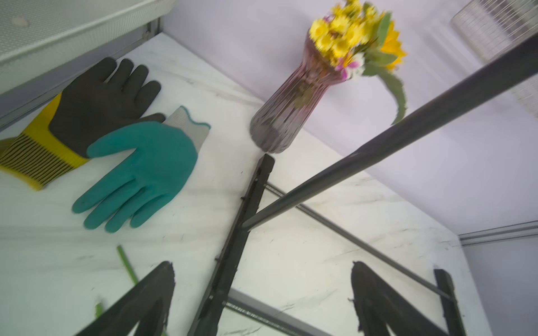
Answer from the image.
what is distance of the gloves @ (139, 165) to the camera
0.272 m

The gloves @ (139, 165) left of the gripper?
yes

